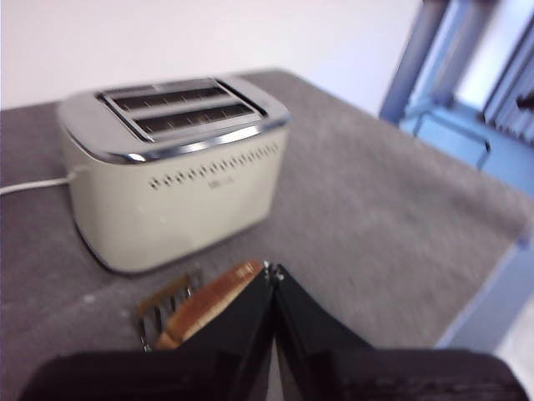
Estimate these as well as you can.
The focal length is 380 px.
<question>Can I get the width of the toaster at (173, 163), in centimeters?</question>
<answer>approximately 25.2 centimeters</answer>
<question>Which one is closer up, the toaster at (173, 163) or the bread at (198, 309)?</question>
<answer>the bread</answer>
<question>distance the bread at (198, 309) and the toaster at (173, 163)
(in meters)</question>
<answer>approximately 0.150 meters</answer>
